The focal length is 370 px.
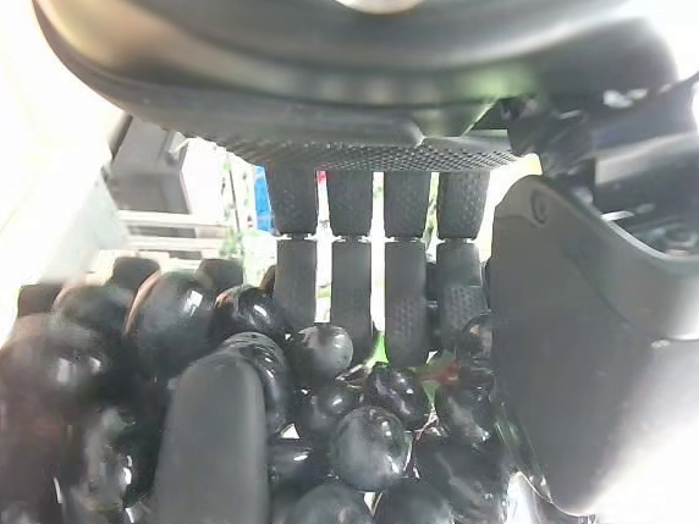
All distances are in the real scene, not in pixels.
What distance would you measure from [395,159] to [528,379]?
0.055 metres

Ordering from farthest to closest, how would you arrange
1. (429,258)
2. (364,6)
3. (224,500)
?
(429,258)
(224,500)
(364,6)

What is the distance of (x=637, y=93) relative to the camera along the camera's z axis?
5.1 centimetres

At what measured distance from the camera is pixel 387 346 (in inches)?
4.89

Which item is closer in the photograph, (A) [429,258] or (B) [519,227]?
(B) [519,227]

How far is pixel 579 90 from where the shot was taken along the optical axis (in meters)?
0.051

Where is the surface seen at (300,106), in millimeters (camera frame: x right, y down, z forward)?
(-7, -23, 58)

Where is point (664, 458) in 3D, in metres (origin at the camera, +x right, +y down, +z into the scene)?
(0.056, 0.035, 0.061)

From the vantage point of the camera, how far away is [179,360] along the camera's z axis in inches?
3.56

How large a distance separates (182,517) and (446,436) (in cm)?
5.8

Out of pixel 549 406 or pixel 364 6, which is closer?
pixel 364 6

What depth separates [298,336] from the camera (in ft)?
0.323

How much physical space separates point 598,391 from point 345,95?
6.1cm

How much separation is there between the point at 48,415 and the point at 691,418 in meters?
0.122

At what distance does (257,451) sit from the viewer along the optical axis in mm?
72

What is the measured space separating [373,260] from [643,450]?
0.098 meters

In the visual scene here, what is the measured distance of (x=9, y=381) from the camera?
0.081m

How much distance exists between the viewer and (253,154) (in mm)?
87

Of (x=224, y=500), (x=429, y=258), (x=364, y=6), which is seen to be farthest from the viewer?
(x=429, y=258)

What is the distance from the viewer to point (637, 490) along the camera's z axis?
65 millimetres

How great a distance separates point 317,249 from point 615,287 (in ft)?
0.322

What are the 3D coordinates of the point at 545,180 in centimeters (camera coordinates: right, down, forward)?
(3.2, -1.3, 6.1)
